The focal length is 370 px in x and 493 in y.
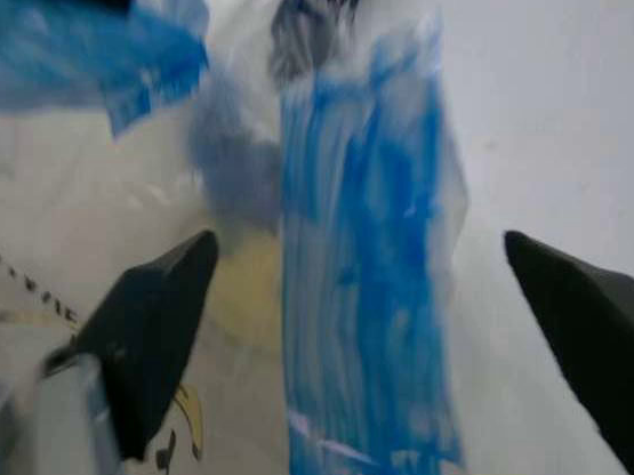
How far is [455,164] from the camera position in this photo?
0.235 m

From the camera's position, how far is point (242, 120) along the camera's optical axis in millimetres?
268

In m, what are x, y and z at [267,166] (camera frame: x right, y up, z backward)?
(-0.035, 0.038, -0.267)

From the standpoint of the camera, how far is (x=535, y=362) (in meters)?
0.240

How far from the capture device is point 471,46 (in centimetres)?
22.0

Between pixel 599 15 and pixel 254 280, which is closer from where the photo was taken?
pixel 599 15

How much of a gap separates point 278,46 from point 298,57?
0.018m

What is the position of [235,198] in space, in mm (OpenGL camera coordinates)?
(-61, 22, -279)

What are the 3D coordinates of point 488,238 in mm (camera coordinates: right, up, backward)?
(111, 0, -236)

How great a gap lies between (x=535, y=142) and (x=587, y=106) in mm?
29

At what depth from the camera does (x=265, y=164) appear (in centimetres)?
26.7

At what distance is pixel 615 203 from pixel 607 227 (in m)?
0.011

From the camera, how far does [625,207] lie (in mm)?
208

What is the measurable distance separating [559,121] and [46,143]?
16.89 inches

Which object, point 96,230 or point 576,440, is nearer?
point 576,440

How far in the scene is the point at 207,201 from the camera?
292 mm

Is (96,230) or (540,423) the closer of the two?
(540,423)

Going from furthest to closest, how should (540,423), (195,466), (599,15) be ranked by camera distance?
(195,466) > (540,423) > (599,15)

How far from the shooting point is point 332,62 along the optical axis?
0.239 metres

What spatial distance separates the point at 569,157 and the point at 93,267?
15.15 inches

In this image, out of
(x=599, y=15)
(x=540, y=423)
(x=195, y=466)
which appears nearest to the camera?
(x=599, y=15)

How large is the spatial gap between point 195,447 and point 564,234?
31.3cm

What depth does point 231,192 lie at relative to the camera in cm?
28.1
